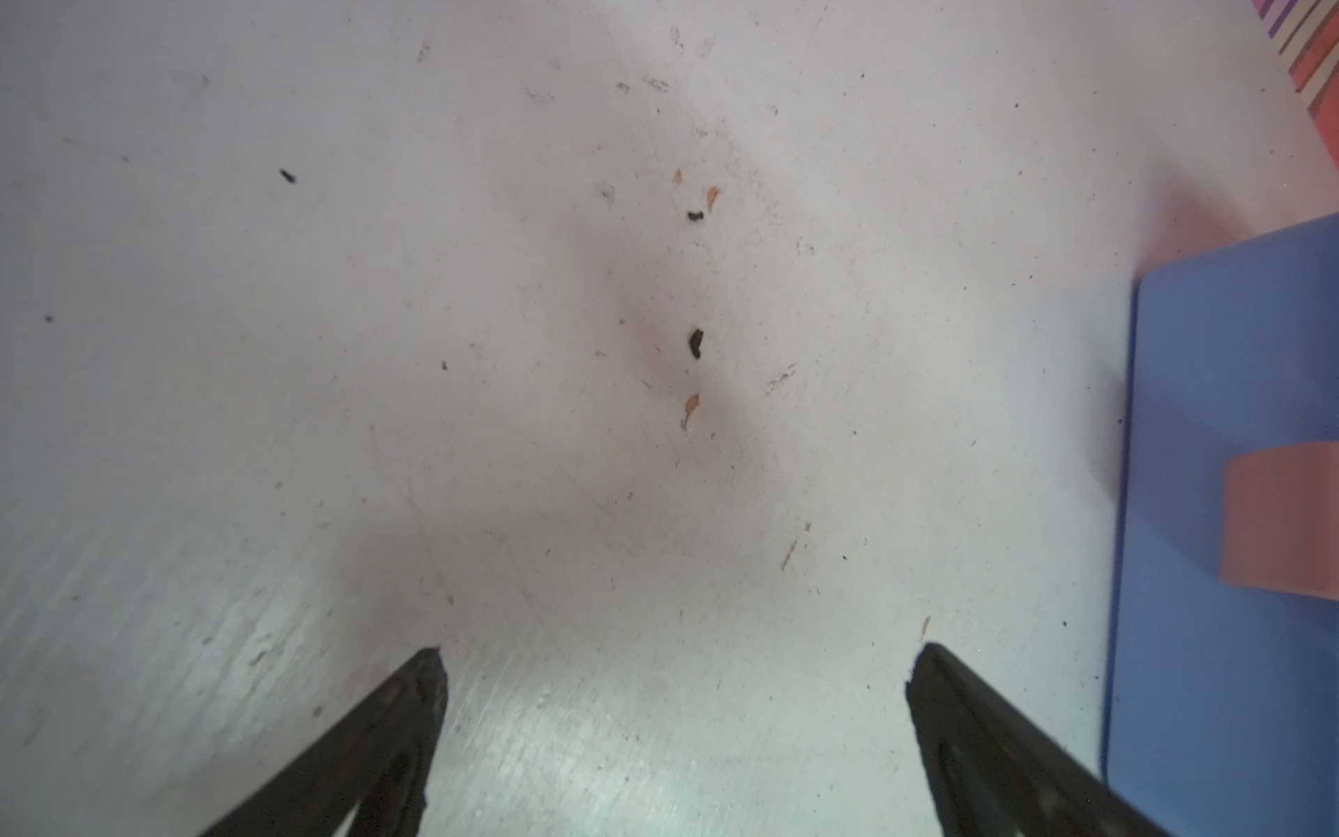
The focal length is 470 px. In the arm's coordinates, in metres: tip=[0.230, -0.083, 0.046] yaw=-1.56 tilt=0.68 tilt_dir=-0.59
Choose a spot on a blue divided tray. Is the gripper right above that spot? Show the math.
Blue divided tray: at (1224, 672)
Going straight down, the gripper lands at: (610, 619)
Offset right in the image ≈ 0.239 m
Offset up in the image ≈ -0.040 m
Image right, in the arm's axes = (cos(yaw), sin(yaw)) = (cos(-1.56), sin(-1.56)) = (0.011, -1.000)
Image up, in the arm's axes = (-sin(yaw), cos(yaw)) = (1.000, 0.011)
Move = offset right × image right + offset up × image up = 0.239 × (0.011, -1.000) + (-0.040) × (1.000, 0.011) = (-0.037, -0.239) m
New position = tip + move = (0.230, -0.083) + (-0.037, -0.239) = (0.193, -0.322) m
Length of the move = √((-0.037)² + (-0.239)²) = 0.242 m
Lined up (within 0.02 m)? 0.242 ≥ 0.02, so no
